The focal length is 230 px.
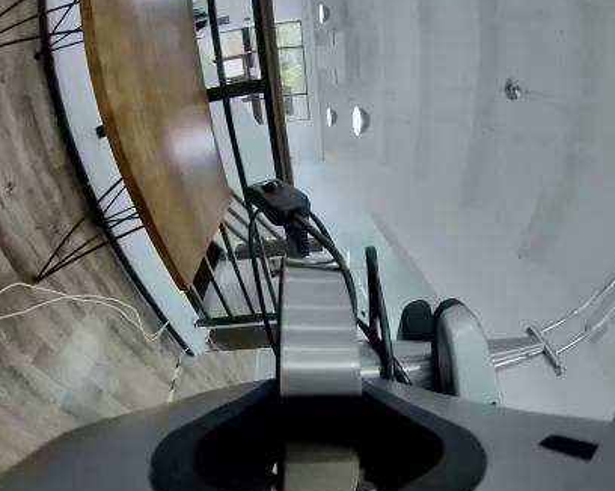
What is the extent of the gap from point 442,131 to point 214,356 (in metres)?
4.709

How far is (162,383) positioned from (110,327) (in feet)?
1.883

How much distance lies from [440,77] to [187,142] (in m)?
4.366

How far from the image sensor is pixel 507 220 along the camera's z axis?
2.455 m

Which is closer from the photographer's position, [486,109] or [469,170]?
[486,109]

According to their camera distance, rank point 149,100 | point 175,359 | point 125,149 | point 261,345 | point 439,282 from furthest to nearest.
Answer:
1. point 439,282
2. point 261,345
3. point 175,359
4. point 149,100
5. point 125,149

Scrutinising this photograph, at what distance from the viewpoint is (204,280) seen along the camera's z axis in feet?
7.149

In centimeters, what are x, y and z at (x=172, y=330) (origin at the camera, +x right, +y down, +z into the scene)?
(-99.8, 60.5, 146.0)

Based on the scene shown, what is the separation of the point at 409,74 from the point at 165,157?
515.4 centimetres

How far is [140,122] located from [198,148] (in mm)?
323

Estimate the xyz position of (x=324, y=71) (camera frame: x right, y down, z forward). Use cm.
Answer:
(44.4, -484.9, 558.5)

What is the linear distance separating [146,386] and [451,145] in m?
4.788

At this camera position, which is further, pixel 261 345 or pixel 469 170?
pixel 469 170

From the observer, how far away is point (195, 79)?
0.683m

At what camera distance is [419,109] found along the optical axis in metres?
3.820

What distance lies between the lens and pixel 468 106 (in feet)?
9.019

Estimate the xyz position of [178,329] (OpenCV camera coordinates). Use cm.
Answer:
(-96.4, 60.3, 149.1)

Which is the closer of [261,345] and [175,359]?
[175,359]

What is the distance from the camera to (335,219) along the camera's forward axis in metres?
4.156

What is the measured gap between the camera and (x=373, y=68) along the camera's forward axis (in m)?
4.780

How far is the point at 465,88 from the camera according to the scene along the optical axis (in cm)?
269.1

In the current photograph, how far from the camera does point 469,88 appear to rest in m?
2.606

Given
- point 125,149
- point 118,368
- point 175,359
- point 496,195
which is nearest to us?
point 125,149
